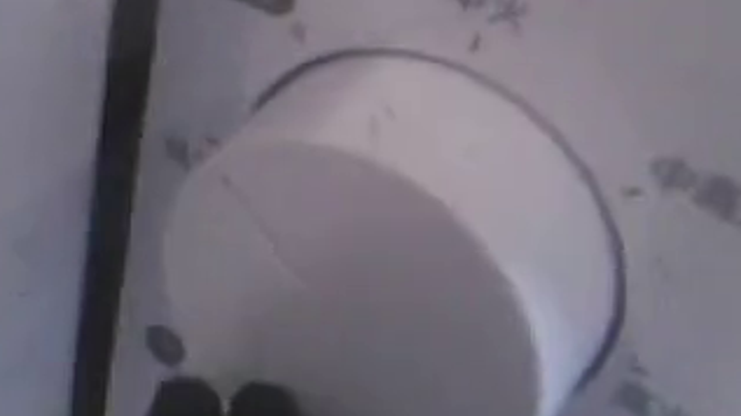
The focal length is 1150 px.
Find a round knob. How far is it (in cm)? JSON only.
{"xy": [391, 319], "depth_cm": 10.3}
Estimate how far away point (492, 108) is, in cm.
10.5
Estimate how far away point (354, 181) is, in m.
0.099
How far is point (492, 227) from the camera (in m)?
0.096
